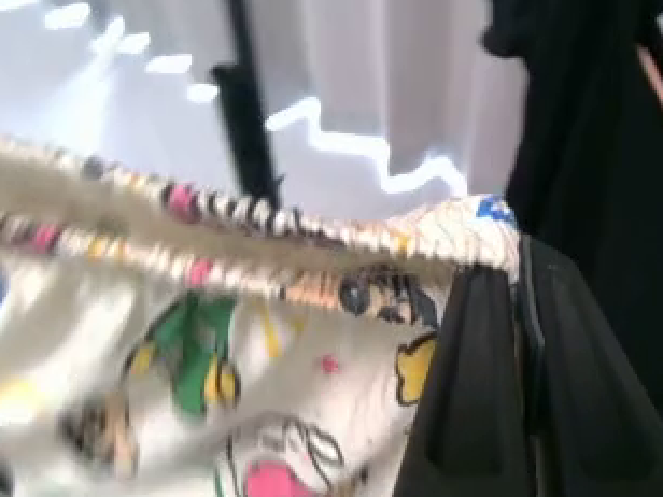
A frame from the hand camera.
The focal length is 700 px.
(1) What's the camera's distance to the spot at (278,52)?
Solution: ~1.65 meters
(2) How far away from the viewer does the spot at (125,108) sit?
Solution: ~1.76 meters
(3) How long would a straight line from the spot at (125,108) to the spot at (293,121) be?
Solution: ~0.39 meters
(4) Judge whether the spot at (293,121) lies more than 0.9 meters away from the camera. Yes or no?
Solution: yes
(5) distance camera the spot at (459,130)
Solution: ~1.48 meters
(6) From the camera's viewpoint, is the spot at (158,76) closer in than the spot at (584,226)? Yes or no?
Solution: no
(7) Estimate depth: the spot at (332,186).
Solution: ~1.61 meters
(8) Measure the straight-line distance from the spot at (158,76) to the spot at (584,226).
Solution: ~1.50 meters
